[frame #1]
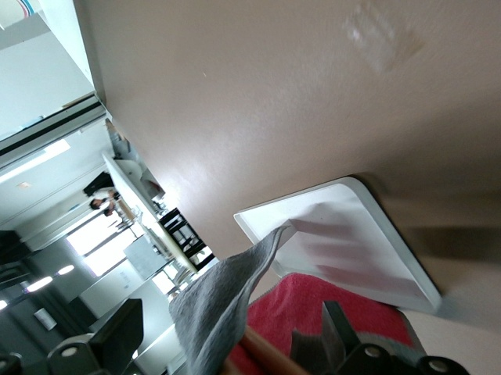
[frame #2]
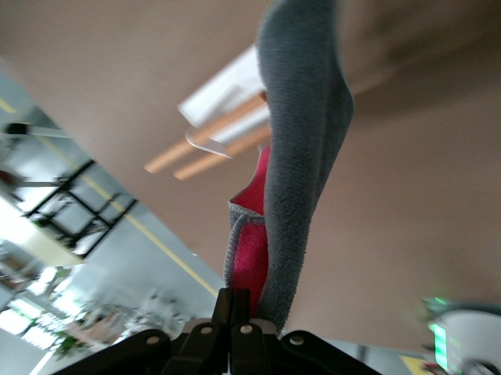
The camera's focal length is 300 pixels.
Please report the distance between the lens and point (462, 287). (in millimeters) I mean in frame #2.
535mm
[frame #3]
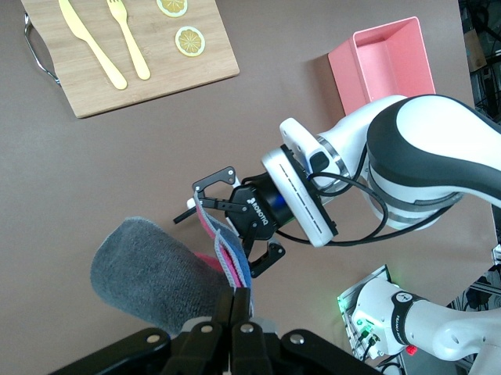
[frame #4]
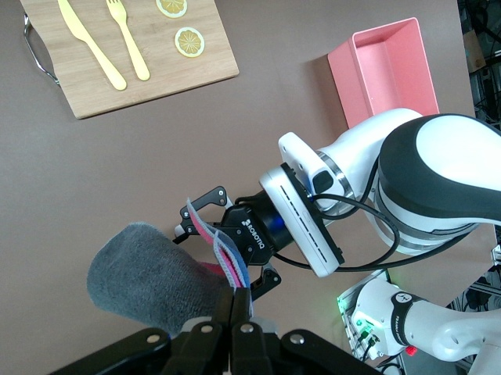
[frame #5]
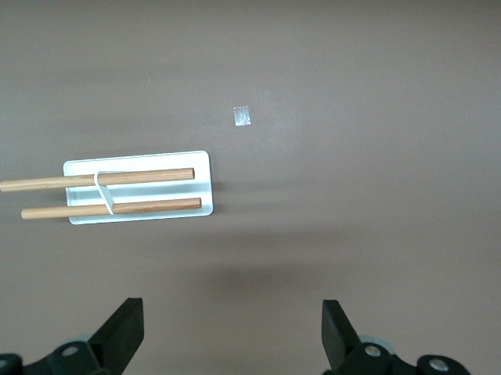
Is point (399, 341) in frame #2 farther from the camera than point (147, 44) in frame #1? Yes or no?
Yes
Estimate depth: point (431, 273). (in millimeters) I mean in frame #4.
998mm
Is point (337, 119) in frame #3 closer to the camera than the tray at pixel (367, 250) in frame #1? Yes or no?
No
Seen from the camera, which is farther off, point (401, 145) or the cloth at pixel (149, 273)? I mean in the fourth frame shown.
Point (401, 145)
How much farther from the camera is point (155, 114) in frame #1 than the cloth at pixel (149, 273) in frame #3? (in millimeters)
220mm
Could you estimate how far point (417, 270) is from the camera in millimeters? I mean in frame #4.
964mm
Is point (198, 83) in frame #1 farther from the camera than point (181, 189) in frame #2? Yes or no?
No
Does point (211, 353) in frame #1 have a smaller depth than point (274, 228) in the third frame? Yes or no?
Yes
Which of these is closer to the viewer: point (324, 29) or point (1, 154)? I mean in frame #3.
Point (1, 154)
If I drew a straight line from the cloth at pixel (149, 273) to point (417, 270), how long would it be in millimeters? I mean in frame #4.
989mm
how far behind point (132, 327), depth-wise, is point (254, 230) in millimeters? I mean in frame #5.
366mm
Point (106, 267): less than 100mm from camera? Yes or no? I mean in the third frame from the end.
No
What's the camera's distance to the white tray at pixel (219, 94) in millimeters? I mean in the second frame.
452mm
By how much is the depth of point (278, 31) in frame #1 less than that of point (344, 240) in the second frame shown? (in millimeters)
419mm
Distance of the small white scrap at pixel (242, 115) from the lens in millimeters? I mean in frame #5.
489mm
